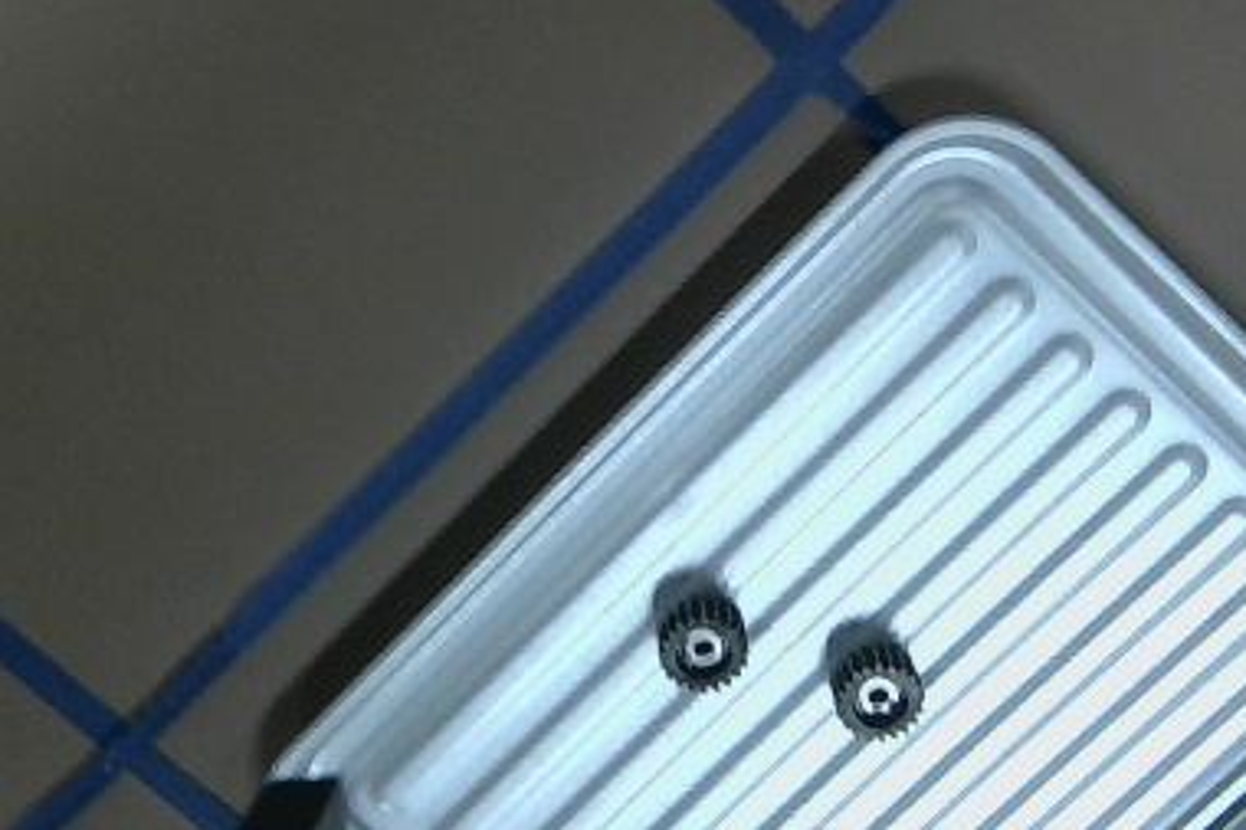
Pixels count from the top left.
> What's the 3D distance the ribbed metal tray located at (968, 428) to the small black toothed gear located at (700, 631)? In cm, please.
~8.0 centimetres.
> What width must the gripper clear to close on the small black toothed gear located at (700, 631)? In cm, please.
~2.2 centimetres.
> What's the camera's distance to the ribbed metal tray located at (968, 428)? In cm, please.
~36.3 centimetres.
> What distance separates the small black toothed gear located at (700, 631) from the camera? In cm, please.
~36.1 centimetres.
